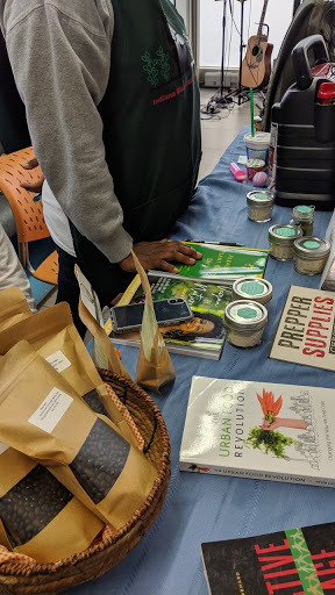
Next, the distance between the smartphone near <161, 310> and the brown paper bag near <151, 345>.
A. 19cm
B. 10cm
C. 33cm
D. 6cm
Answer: A
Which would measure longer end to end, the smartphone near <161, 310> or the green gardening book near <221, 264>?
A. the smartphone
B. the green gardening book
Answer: B
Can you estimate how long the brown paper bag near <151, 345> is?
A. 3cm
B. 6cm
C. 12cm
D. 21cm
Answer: D
